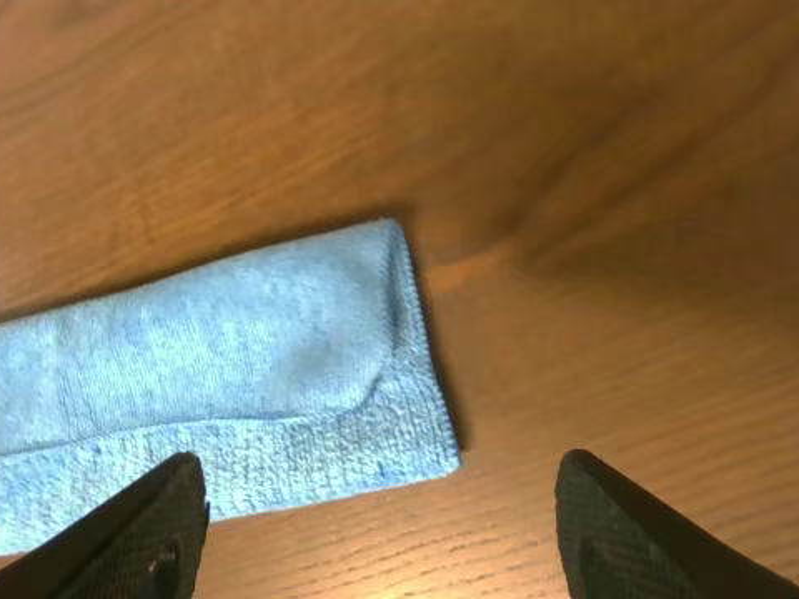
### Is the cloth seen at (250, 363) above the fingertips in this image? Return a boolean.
true

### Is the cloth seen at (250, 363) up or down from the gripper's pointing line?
down

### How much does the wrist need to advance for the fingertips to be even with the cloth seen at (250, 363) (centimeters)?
12.6 centimeters

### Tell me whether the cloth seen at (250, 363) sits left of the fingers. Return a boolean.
true

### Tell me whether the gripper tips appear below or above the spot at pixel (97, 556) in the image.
above

